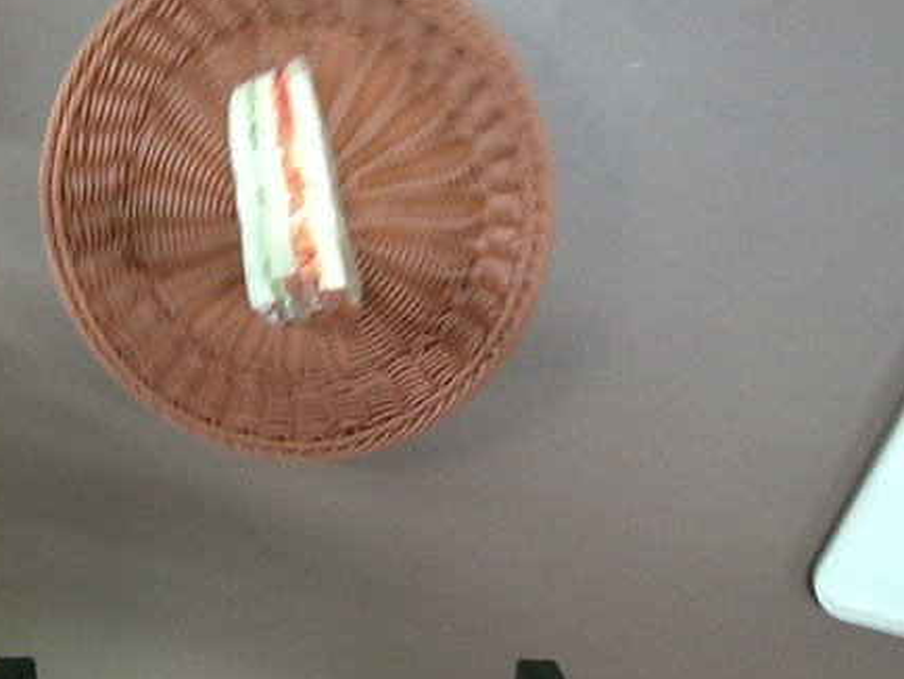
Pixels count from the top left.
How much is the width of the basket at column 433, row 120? approximately 29.0 cm
